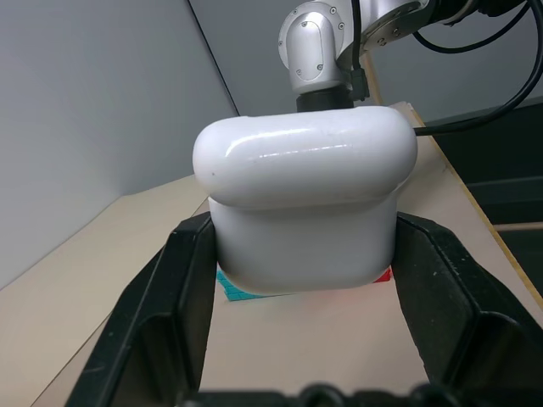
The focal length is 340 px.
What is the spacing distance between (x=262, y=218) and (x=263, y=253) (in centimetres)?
1.1

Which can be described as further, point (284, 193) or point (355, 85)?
point (355, 85)

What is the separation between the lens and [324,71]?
0.269 metres

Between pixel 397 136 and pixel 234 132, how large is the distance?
0.035 m

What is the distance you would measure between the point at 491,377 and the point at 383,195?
0.040 metres

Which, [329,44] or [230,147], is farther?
[329,44]

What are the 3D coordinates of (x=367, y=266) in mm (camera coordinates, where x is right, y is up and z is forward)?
(25, -16, 87)

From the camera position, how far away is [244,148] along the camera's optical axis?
0.231 feet

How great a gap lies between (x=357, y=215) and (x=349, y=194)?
1.1 centimetres

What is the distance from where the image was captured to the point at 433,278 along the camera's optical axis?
0.233 ft

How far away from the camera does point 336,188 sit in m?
0.072

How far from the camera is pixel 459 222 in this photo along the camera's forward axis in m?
0.280

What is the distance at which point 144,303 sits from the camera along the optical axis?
62 mm

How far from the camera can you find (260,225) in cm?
8.3

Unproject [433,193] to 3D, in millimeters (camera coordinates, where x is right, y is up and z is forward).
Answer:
(163, 12, 337)

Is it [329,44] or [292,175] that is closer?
[292,175]

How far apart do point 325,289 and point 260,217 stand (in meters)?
0.029

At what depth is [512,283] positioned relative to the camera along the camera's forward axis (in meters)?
0.207

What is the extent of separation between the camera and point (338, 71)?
10.70 inches

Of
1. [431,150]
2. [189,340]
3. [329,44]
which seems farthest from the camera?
[431,150]

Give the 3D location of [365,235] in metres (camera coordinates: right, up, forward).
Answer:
(0.023, -0.007, 0.084)

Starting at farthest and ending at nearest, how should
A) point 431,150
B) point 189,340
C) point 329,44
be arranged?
point 431,150 > point 329,44 > point 189,340
